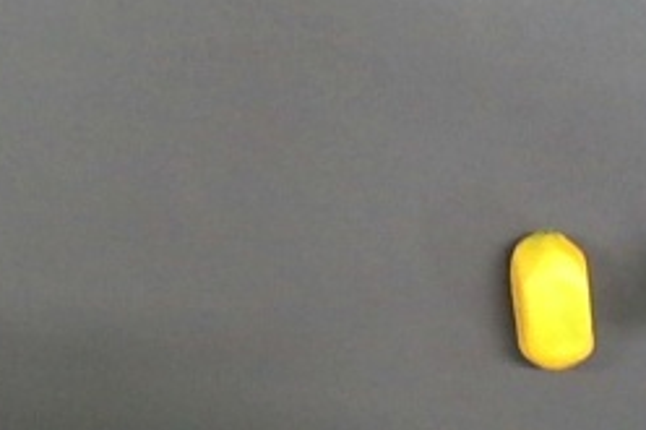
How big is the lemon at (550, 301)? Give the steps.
True span ≈ 8.1 cm
Opposite edges: (545, 230), (556, 370)
Span in the image = √((556 − 545)² + (370 − 230)²) = 140 px
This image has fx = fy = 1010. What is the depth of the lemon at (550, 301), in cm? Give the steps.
Depth = focal length × true span ÷ span in the image = 1010 × 8.1 ÷ 140 = 58.4 cm
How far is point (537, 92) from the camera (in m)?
0.60
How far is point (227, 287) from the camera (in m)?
0.62
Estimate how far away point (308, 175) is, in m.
0.61
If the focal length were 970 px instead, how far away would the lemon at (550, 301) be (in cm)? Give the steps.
Depth = focal length × true span ÷ span in the image = 970 × 8.1 ÷ 140 = 56.1 cm
